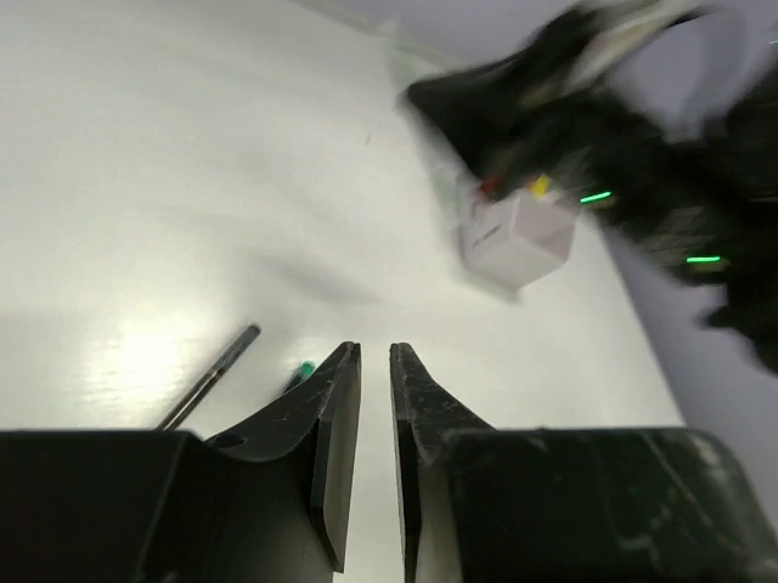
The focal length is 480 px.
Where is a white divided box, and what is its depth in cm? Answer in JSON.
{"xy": [514, 242], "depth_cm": 48.4}
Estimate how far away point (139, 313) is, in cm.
30.3
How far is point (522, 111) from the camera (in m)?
0.23
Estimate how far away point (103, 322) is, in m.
0.29
